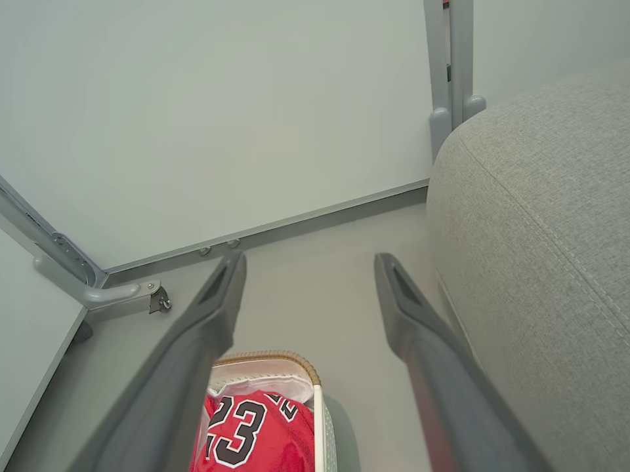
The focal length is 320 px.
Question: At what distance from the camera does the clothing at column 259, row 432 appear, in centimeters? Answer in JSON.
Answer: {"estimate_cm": 38.4}

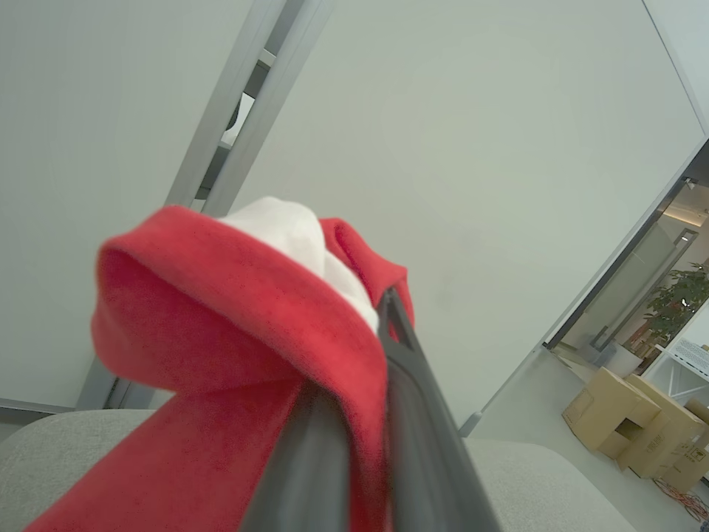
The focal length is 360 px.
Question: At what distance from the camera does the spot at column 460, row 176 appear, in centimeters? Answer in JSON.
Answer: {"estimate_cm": 71.3}

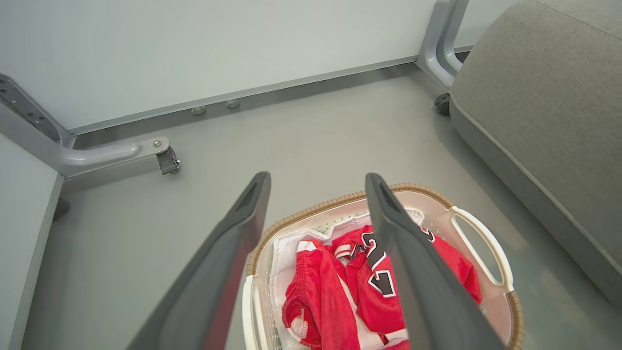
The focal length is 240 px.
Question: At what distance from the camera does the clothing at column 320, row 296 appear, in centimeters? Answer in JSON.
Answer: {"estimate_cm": 28.9}

